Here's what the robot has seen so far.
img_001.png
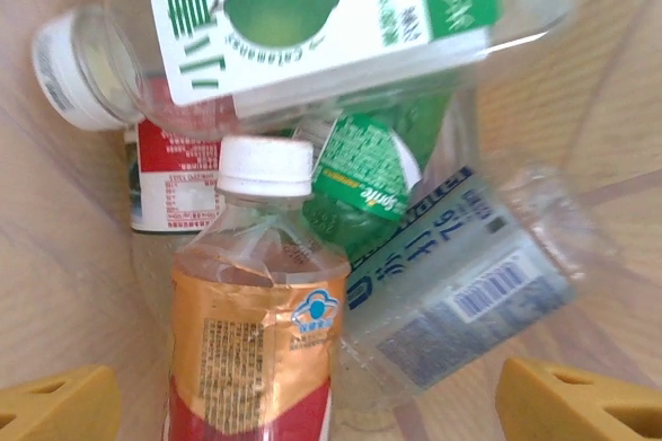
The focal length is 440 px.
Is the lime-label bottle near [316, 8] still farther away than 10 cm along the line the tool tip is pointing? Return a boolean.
False
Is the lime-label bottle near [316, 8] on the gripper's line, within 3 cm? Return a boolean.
False
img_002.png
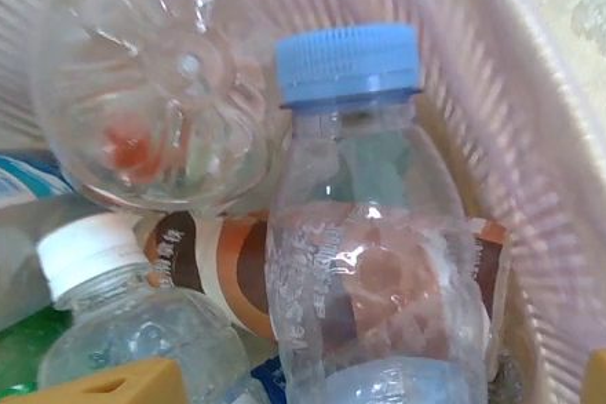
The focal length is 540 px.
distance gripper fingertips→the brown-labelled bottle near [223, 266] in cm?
Approx. 11 cm
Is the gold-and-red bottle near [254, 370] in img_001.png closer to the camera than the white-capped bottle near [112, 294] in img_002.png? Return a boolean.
True
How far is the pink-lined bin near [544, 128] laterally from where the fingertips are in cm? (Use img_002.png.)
4 cm right
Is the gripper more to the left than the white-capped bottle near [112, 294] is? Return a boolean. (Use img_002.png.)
False
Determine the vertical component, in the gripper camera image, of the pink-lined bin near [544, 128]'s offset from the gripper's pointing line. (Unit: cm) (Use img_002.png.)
3 cm up
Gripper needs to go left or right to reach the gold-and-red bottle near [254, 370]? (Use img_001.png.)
Left
